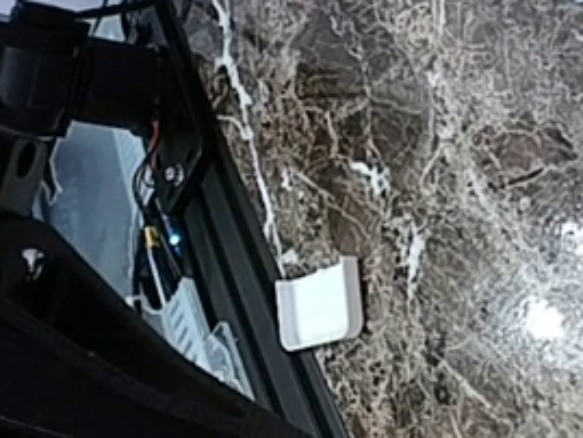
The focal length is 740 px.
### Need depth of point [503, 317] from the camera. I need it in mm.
262 mm.

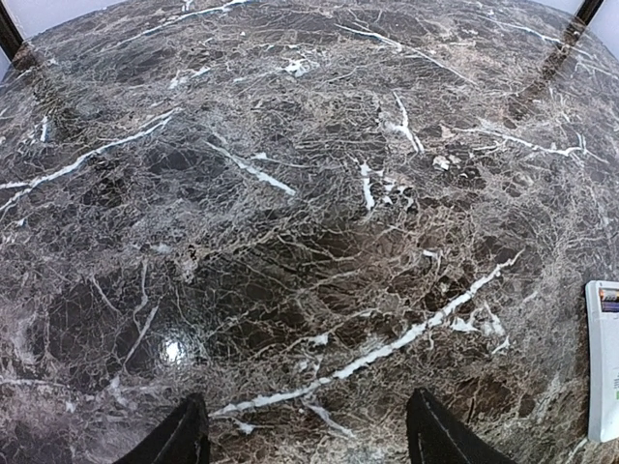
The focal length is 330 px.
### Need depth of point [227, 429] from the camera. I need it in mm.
171 mm.

